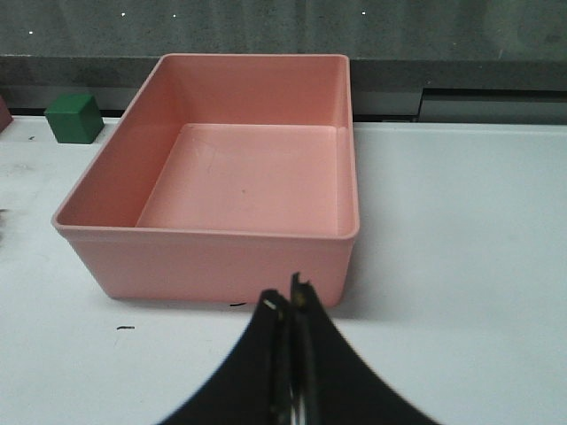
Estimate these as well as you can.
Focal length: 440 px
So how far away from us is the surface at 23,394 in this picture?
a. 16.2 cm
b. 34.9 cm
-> b
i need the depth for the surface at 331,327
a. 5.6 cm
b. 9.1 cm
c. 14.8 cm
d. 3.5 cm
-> b
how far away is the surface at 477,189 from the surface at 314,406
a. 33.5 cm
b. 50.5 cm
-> b
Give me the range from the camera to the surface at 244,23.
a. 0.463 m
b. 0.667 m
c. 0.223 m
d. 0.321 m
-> b
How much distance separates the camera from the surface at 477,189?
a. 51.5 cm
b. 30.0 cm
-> a
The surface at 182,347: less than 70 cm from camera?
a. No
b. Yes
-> b
